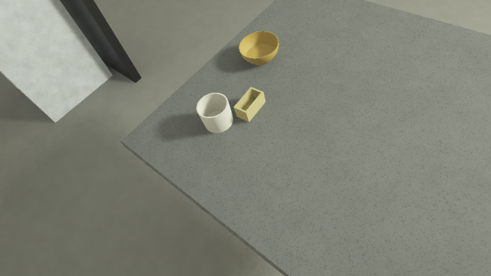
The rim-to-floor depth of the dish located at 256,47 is 3 cm.
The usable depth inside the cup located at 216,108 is 6 cm.
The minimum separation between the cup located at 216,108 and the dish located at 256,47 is 14 cm.
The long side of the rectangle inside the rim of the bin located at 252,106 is 6 cm.
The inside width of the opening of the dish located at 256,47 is 10 cm.
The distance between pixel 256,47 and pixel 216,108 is 23 cm.
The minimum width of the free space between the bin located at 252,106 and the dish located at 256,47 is 9 cm.
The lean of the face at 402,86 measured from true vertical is 90 degrees.
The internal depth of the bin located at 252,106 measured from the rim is 3 cm.
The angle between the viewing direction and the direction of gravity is 37 degrees.
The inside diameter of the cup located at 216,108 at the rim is 7 cm.
